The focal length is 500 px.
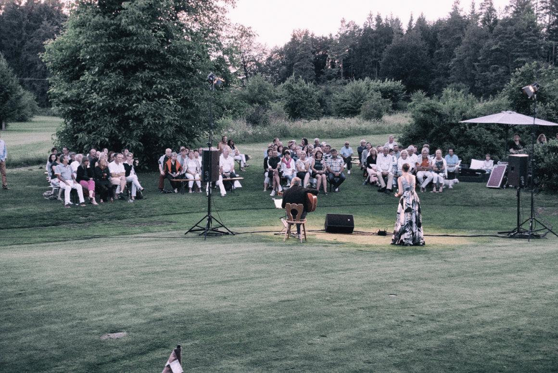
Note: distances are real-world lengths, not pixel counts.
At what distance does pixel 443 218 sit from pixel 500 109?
10976 millimetres

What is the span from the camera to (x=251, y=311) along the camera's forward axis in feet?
17.3

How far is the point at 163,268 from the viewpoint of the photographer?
7.14m

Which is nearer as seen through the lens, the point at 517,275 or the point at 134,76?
the point at 517,275

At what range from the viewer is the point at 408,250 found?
8859 mm

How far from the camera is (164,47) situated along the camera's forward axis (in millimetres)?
19859

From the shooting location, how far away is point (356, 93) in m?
54.8

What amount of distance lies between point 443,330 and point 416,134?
18.0 meters

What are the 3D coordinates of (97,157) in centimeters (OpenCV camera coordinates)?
(-547, -87, 1512)

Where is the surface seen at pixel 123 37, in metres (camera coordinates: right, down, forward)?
(-5.94, -5.70, 19.12)

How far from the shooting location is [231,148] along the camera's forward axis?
20.0 metres

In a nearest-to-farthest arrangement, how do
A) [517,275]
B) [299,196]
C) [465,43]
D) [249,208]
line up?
[517,275] → [299,196] → [249,208] → [465,43]

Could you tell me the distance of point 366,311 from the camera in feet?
17.3

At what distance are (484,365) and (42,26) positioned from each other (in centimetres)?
8282

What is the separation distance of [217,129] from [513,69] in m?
53.5

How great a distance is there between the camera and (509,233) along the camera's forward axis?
1055cm

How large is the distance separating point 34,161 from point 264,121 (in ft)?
57.3

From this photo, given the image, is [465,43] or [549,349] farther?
[465,43]

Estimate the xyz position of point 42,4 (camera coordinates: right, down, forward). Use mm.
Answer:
(-37673, -28915, 79625)

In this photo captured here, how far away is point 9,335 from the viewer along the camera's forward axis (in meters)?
4.55

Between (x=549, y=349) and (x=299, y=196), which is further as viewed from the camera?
(x=299, y=196)

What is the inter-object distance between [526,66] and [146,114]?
17.8 meters

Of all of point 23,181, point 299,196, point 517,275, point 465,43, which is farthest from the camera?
point 465,43
